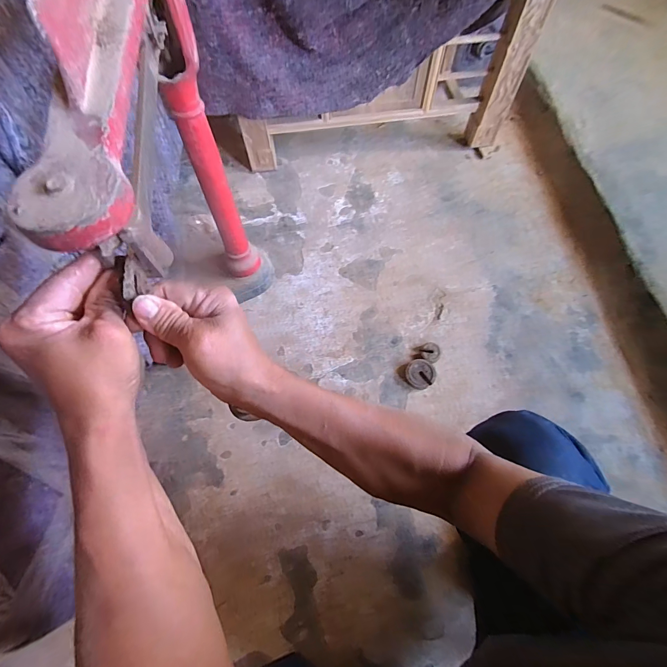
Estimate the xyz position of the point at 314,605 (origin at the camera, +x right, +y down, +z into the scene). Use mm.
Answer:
(-35, 497, 637)

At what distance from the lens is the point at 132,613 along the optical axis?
0.223 metres

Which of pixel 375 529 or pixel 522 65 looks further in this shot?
pixel 522 65

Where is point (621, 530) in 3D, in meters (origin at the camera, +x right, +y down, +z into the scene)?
(0.176, 0.120, 0.213)

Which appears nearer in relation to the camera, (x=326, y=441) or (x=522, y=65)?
(x=326, y=441)

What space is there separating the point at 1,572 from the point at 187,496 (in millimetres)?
454

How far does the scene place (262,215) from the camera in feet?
3.402

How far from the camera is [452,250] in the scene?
0.970 m

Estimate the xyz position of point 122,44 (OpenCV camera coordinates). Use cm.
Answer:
(-15.5, -21.3, 25.7)

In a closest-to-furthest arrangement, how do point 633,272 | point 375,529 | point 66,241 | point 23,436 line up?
point 66,241 → point 23,436 → point 375,529 → point 633,272

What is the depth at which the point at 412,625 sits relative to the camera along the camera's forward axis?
61.7cm

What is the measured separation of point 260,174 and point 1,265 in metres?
0.886

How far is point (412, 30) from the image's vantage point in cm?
80.8

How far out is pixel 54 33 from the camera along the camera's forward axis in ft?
0.685

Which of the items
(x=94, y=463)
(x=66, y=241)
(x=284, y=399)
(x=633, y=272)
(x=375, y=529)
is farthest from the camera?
(x=633, y=272)

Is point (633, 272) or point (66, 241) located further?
point (633, 272)

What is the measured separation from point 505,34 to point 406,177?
39.4cm

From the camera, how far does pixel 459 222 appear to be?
1.021m

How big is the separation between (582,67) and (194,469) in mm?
1730

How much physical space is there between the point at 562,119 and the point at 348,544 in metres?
1.340

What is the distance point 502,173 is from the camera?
1.088 meters

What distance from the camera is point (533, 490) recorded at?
26.3 centimetres

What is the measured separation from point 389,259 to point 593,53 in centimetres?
112.1
